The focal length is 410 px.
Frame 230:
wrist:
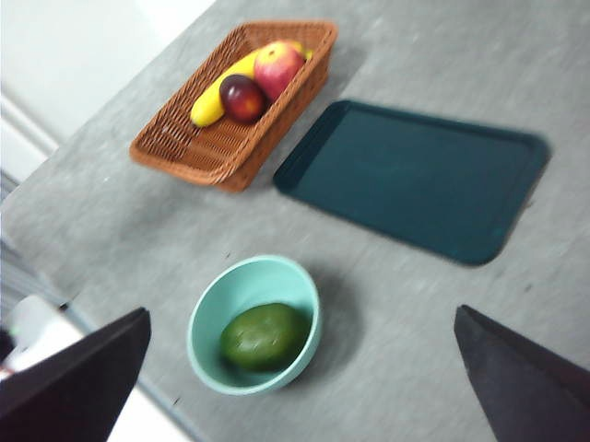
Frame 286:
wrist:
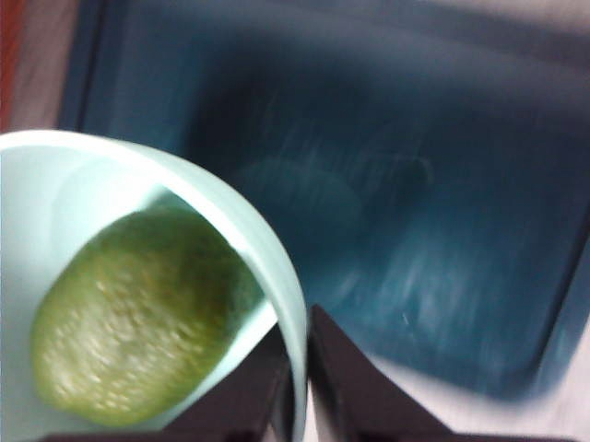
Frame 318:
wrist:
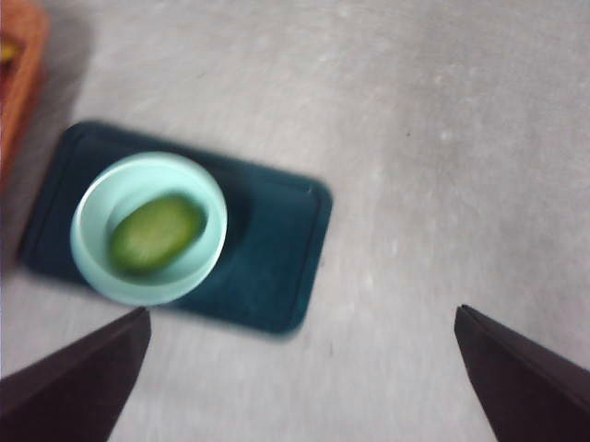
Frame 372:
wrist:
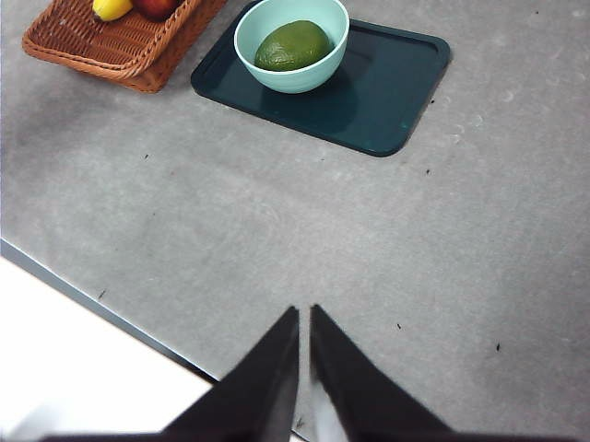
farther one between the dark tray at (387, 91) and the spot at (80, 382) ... the dark tray at (387, 91)
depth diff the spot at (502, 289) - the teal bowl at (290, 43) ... -0.083 metres
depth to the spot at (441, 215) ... 0.377 metres
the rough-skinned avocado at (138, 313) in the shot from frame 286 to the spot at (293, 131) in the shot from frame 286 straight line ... 0.121 metres
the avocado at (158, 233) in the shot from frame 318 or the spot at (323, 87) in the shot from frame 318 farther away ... the spot at (323, 87) in the shot from frame 318
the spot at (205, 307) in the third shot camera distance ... 0.390 metres
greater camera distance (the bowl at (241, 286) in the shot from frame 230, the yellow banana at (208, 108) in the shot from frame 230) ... the yellow banana
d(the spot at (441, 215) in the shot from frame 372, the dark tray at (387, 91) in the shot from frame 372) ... 0.153 metres
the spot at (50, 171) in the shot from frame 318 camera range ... 0.396 metres
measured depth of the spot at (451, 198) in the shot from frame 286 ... 0.189 metres
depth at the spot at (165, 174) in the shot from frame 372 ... 0.446 metres
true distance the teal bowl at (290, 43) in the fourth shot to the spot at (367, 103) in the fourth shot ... 0.100 metres
